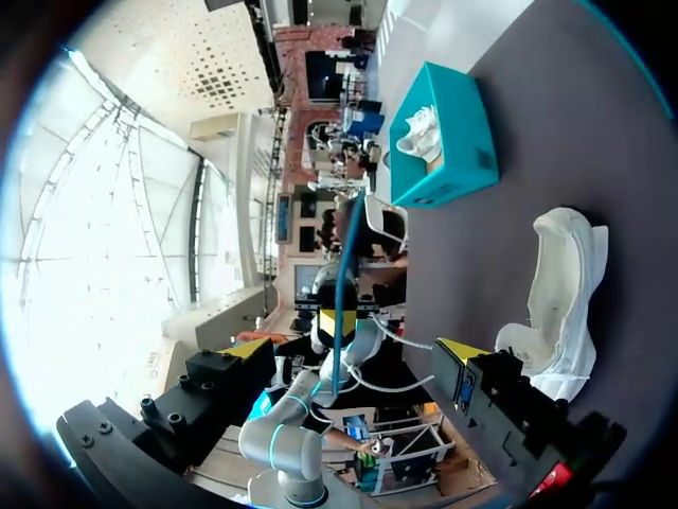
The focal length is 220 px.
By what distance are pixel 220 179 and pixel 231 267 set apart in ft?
10.77

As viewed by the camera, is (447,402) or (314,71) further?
(314,71)

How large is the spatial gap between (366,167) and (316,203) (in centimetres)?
264.1

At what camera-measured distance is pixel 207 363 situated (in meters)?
0.07

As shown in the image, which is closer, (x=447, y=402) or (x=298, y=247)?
(x=447, y=402)

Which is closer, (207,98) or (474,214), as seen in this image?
(474,214)

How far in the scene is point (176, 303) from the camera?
541.6 centimetres

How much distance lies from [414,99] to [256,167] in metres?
7.94

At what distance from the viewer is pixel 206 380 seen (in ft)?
0.20

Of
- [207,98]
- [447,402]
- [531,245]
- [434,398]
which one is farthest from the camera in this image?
[207,98]

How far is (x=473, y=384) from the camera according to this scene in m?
0.07

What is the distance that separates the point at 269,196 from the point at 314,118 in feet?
10.23

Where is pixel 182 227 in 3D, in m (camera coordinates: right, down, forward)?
(-5.851, -1.129, 5.871)

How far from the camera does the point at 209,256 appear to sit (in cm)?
688.6

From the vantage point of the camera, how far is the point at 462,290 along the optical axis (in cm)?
53.0

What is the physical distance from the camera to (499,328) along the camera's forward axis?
37.5cm

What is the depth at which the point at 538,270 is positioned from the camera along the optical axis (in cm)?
21.1

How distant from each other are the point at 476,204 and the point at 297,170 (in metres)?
7.37

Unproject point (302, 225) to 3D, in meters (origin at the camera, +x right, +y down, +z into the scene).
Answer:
(-1.732, -1.168, 7.184)

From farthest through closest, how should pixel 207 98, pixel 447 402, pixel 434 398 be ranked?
pixel 207 98, pixel 434 398, pixel 447 402

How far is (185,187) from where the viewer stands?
5.83 metres

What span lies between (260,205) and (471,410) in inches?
331.74

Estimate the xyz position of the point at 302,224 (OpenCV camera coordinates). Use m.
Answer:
(-1.731, -1.203, 7.179)
